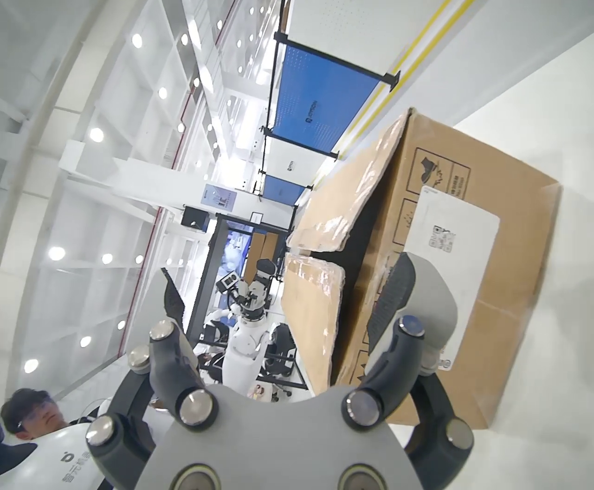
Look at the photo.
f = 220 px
**Question:** I'd like to know the distance between pixel (x=246, y=305) and the box at (x=487, y=287). (in millimetres) Format: JSON
**Answer:** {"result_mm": 499}

**Question:** Out of the box at (x=487, y=287) and pixel (x=352, y=29), which is closer in? Format: JSON
**Answer:** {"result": "box at (x=487, y=287)"}

**Question:** Find the depth of pixel (x=176, y=191). (in millimetres) Format: JSON
**Answer:** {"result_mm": 3379}

**Question:** Which sits in front relative to the camera, pixel (x=435, y=247) or pixel (x=246, y=305)? Format: JSON
**Answer:** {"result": "pixel (x=435, y=247)"}

